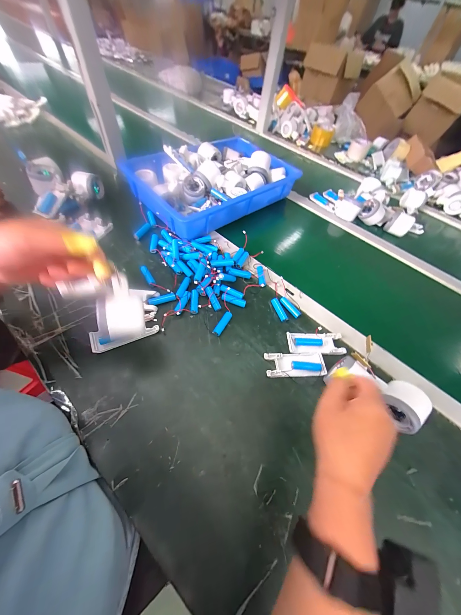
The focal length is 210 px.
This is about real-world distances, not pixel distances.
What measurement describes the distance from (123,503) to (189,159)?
724 millimetres

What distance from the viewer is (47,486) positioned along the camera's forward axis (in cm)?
20.0

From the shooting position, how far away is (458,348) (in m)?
0.560

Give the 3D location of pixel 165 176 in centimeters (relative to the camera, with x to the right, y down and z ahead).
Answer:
(-18.0, -36.1, 58.3)

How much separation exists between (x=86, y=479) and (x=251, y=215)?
632 millimetres

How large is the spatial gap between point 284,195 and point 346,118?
0.612 m

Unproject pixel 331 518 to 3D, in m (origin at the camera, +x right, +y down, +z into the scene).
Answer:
(0.083, 0.173, 0.172)

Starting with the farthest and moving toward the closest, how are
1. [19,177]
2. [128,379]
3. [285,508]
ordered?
[19,177], [128,379], [285,508]

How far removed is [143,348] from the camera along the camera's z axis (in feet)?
1.179

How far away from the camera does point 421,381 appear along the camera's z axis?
0.380m

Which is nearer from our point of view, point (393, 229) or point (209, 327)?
point (209, 327)

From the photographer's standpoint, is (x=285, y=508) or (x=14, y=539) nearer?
(x=14, y=539)

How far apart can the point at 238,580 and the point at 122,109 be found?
4.913 feet

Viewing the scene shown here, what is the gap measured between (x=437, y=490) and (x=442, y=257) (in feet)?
2.925

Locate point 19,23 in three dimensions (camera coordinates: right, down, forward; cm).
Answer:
(-149.9, -201.8, 149.4)

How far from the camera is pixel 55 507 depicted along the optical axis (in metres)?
0.198

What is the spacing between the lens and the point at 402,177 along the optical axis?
29.94 inches

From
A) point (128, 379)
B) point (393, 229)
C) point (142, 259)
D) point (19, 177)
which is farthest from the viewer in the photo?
point (19, 177)

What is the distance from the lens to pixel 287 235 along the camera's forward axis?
2.344ft

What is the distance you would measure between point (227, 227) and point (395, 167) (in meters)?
0.705

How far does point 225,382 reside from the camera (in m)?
0.340

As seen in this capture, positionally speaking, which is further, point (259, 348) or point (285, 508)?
point (259, 348)

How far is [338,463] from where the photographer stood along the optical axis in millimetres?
191
